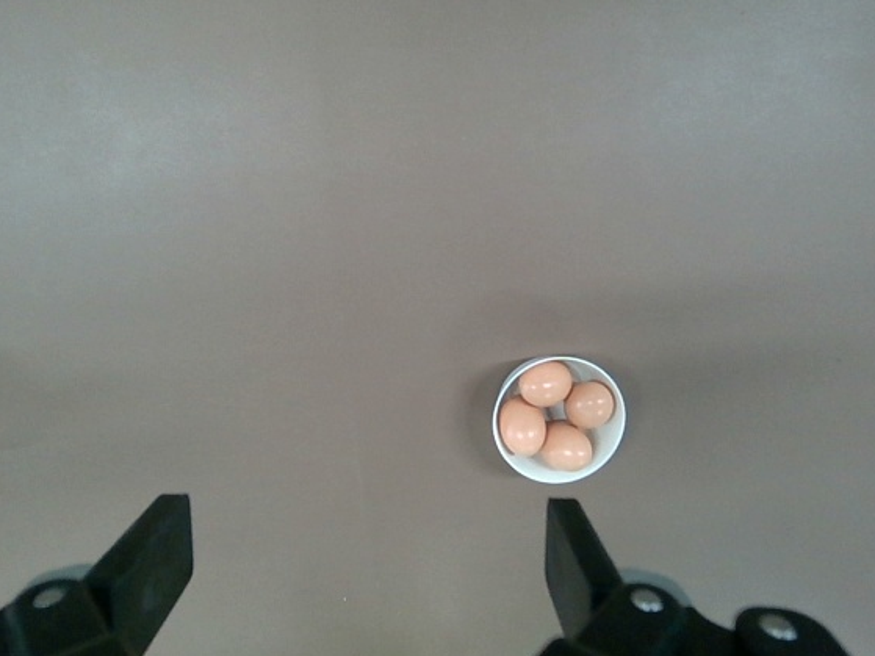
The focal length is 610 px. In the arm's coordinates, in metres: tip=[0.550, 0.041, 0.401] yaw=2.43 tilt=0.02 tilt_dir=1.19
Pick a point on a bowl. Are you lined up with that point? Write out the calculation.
Bowl: at (606, 437)
Spot straight below the gripper: (394, 295)
Offset right in the image ~ 0.189 m
Offset up in the image ~ -0.125 m
Image right, in the arm's axes = (cos(yaw), sin(yaw)) = (cos(2.43), sin(2.43)) = (-0.757, 0.653)
Image up, in the arm's axes = (-sin(yaw), cos(yaw)) = (-0.653, -0.757)
Move = offset right * image right + offset up * image up = 0.189 * (-0.757, 0.653) + (-0.125) * (-0.653, -0.757) = (-0.061, 0.218) m
Target = tip + move = (0.550, 0.041) + (-0.061, 0.218) = (0.489, 0.259) m
Length of the move = sqrt((-0.061)**2 + 0.218**2) = 0.226 m
Lined up (within 0.02 m)? 0.226 >= 0.02, so no
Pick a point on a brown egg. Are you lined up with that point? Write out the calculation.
Brown egg: at (520, 421)
Spot straight below the gripper: (394, 295)
Offset right in the image ~ 0.110 m
Offset up in the image ~ -0.107 m
Image right, in the arm's axes = (cos(yaw), sin(yaw)) = (cos(2.43), sin(2.43)) = (-0.757, 0.653)
Image up, in the arm's axes = (-sin(yaw), cos(yaw)) = (-0.653, -0.757)
Move = offset right * image right + offset up * image up = 0.110 * (-0.757, 0.653) + (-0.107) * (-0.653, -0.757) = (-0.013, 0.153) m
Target = tip + move = (0.550, 0.041) + (-0.013, 0.153) = (0.537, 0.194) m
Length of the move = sqrt((-0.013)**2 + 0.153**2) = 0.154 m
Lined up (within 0.02 m)? 0.154 >= 0.02, so no
